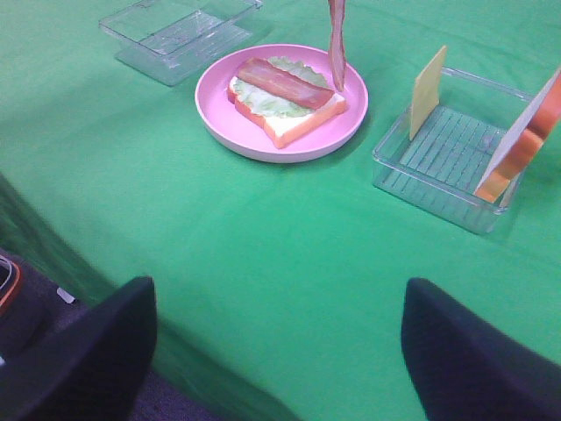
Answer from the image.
Need to know: does aligning with the plate at column 242, row 136 require a leftward move of the jaws?
yes
Tell me whether the jaws would still fall short of the plate at column 242, row 136 once pushed 800 mm along their axis.
no
Say whether the sandwich at column 277, row 92 is less than 300 mm from the pincer tips.
no
